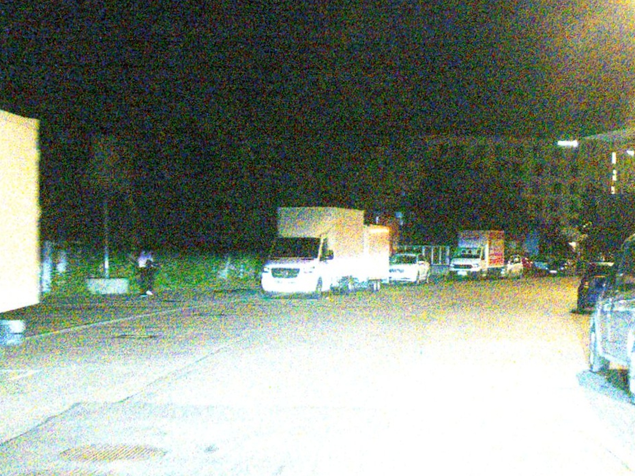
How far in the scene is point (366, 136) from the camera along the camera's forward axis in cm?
5864

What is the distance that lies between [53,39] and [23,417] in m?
28.1

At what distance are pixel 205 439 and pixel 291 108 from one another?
37.0 m

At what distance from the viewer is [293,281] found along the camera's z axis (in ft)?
124

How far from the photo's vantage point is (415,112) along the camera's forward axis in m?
58.0

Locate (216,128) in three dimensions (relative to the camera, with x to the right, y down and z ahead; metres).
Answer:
(-3.49, -3.62, 38.42)

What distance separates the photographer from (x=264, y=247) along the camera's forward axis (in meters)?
44.2

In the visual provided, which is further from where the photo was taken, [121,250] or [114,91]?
[121,250]

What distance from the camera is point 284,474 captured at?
8021 millimetres

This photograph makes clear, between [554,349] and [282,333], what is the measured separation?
5735 mm

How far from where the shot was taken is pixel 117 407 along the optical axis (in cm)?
1165

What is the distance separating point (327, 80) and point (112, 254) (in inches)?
430

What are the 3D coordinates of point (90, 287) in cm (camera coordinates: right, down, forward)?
(-774, 161, 3791)

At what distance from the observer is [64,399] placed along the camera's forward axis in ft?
39.7

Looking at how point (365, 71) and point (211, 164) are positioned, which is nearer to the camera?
point (211, 164)

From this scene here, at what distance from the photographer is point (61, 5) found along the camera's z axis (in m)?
36.3

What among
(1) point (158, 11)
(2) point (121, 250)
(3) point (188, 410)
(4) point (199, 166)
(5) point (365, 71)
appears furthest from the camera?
(5) point (365, 71)

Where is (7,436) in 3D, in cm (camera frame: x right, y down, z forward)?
(-268, 163, 964)

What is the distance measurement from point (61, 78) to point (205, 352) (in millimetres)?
21427

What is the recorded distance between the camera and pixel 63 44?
36406 mm

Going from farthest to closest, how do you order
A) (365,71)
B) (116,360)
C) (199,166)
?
(365,71)
(199,166)
(116,360)

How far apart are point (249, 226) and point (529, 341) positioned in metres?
25.0

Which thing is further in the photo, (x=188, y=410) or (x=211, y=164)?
(x=211, y=164)
